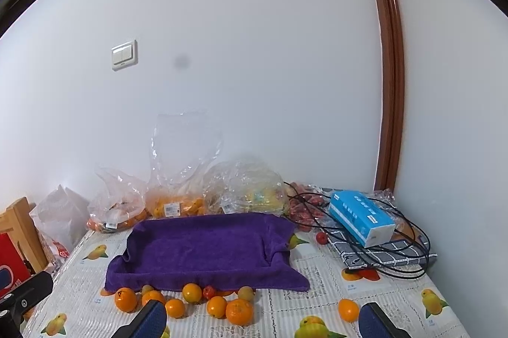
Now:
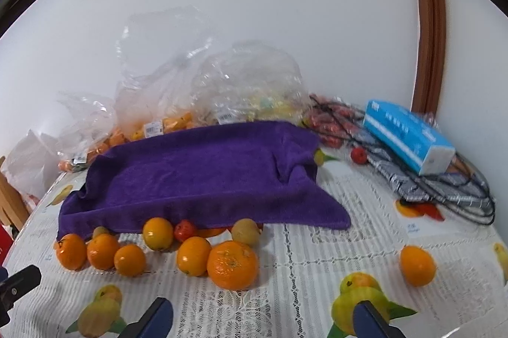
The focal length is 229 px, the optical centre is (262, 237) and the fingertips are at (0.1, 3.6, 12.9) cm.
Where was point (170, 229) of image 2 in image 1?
[200, 290]
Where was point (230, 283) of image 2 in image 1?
[238, 321]
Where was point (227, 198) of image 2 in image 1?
[233, 273]
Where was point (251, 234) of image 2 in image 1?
[249, 295]
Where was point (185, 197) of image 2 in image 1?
[207, 272]
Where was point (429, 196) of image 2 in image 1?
[367, 264]
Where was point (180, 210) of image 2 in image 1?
[205, 279]
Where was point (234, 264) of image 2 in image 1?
[241, 310]
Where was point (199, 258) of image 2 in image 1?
[220, 308]
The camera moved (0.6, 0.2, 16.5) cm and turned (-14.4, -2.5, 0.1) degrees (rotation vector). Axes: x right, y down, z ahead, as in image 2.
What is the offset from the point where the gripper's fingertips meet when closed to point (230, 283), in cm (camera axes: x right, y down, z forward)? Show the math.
Match in image 1: (238, 321)
Lens distortion: too large to triangulate
Estimated depth ≈ 17.8 cm
Right of the camera = (x - centre x) × depth / focal length = (230 - 262) × 17.8 / 229 = -2.5 cm
Down from the camera = (y - centre y) × depth / focal length = (283 - 237) × 17.8 / 229 = 3.6 cm
From the fingertips = (right, down, depth) - fingertips = (-2.5, 3.6, 17.8) - (0.1, 3.6, 12.9) = (-2.6, 0.0, 4.9) cm
Between the fingers? no
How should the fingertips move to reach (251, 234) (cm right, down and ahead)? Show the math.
Match in image 1: (249, 295)
Lens distortion: small
With the camera's turn undone = (249, 295) rotated by (14.4, 2.5, -0.1) degrees = (259, 236)
Parallax in x = 259 - 251 = 8 px, too small to triangulate
Estimated depth ≈ 21.0 cm
Right of the camera = (x - centre x) × depth / focal length = (251 - 262) × 21.0 / 229 = -1.0 cm
Down from the camera = (y - centre y) × depth / focal length = (234 - 237) × 21.0 / 229 = -0.3 cm
From the fingertips = (right, down, depth) - fingertips = (-1.0, -0.3, 21.0) - (0.1, 3.6, 12.9) = (-1.1, -3.9, 8.1) cm
Between the fingers? no
